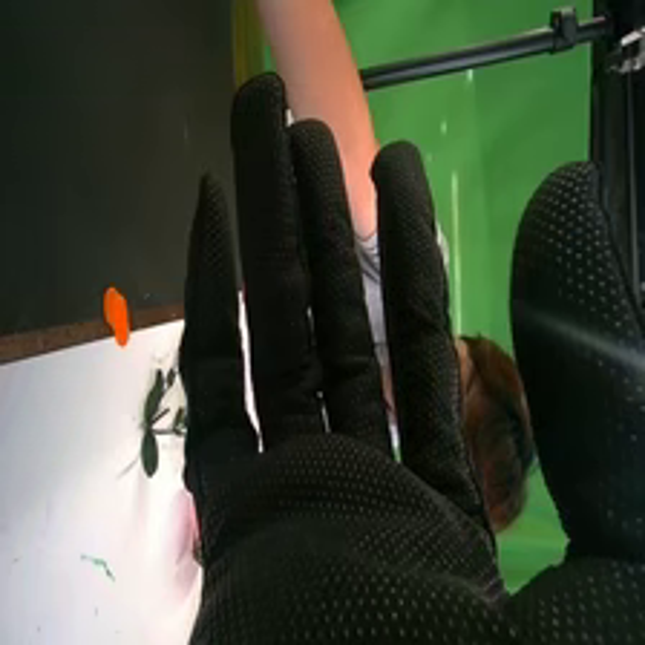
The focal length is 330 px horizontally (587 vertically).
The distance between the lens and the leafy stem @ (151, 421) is 21 centimeters.
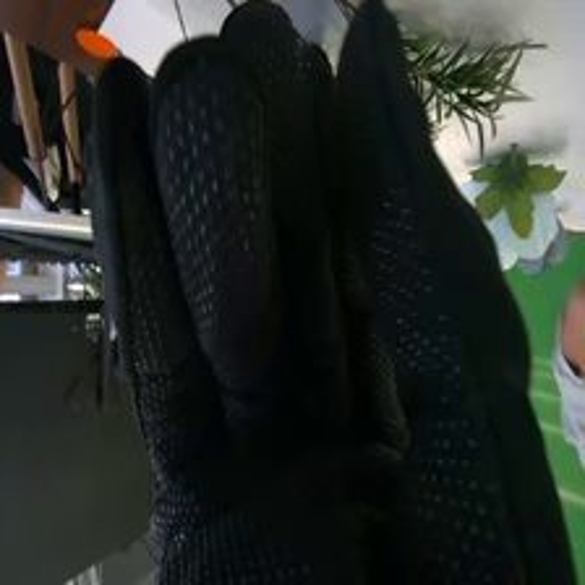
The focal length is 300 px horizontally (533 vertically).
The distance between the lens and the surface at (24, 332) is 60 centimeters.
